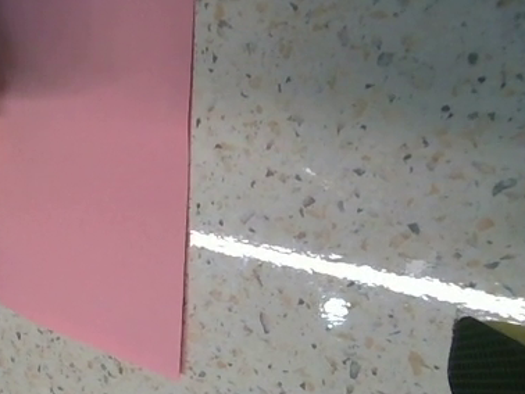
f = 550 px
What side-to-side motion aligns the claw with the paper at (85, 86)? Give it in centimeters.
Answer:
3.4 to the left
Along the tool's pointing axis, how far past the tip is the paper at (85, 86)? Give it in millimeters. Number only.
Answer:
99
